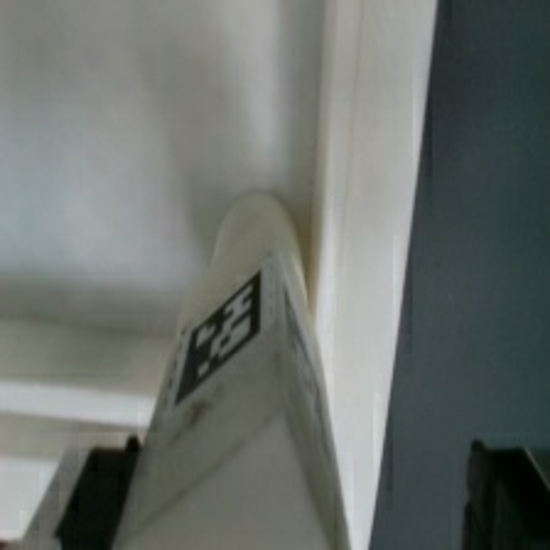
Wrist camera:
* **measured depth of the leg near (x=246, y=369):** 3 in
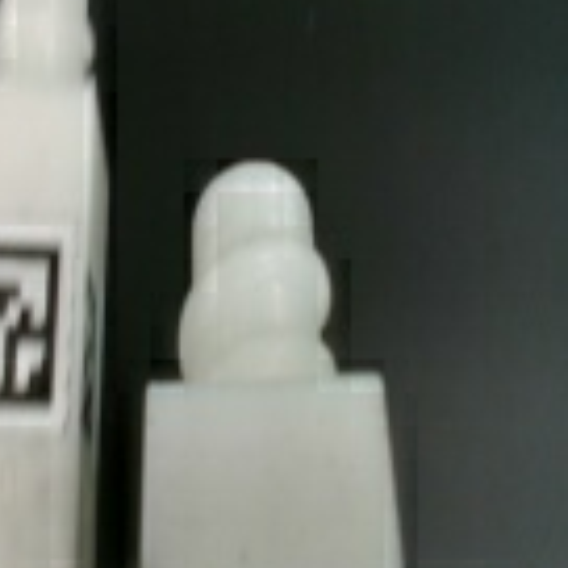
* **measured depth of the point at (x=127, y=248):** 6 in
